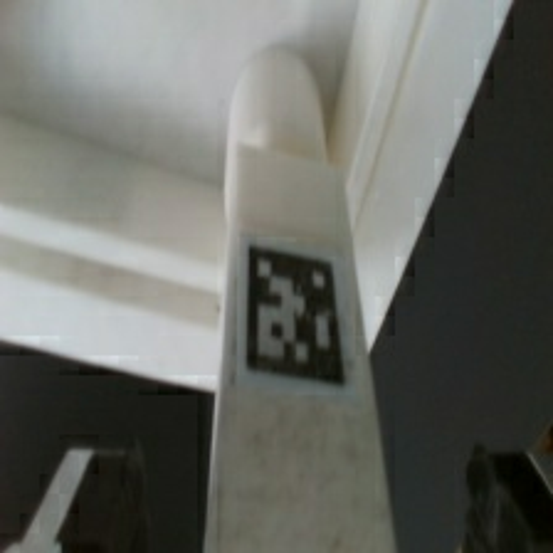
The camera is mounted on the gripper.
Prompt: How far does the spot at pixel (65, 317) lie from the point of view of this shot?
Response: about 13.5 cm

Prompt: Identify the one closer to the camera: the spot at pixel (70, 65) or the spot at pixel (307, 243).
Response: the spot at pixel (307, 243)

Prompt: Does the spot at pixel (527, 124) fall at a range of less than 36 cm from the camera?
Response: yes

Prompt: How far from the camera would you say the spot at pixel (467, 314) is?
Response: about 18.8 cm

Prompt: What's the range from the camera to the spot at pixel (512, 485)?
Response: about 7.5 cm

